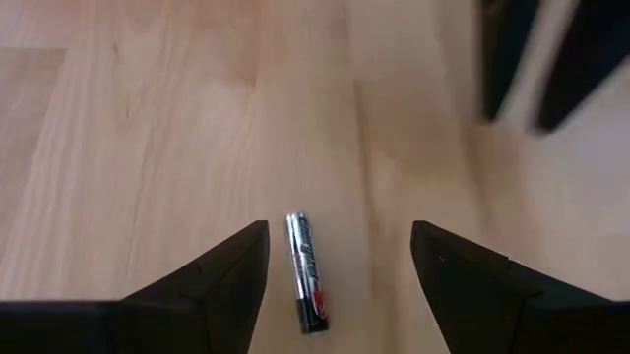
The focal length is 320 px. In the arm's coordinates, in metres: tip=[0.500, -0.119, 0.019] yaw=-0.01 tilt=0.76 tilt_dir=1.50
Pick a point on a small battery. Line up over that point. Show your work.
Small battery: pixel (311, 311)
Going straight down, the gripper lands at: (338, 251)
Error right in the picture ≈ -0.012 m
Error up in the picture ≈ -0.024 m
Picture right, in the arm's axes = (cos(yaw), sin(yaw)) = (cos(-0.01), sin(-0.01)) = (1.000, -0.010)
Picture up, in the arm's axes = (-sin(yaw), cos(yaw)) = (0.010, 1.000)
Move = error right × picture right + error up × picture up = -0.012 × (1.000, -0.010) + (-0.024) × (0.010, 1.000) = (-0.012, -0.024) m
Target = tip + move = (0.500, -0.119) + (-0.012, -0.024) = (0.488, -0.143) m
Distance to move = √((-0.012)² + (-0.024)²) = 0.027 m
Lined up before moving (within 0.02 m)? 0.027 ≥ 0.02, so no
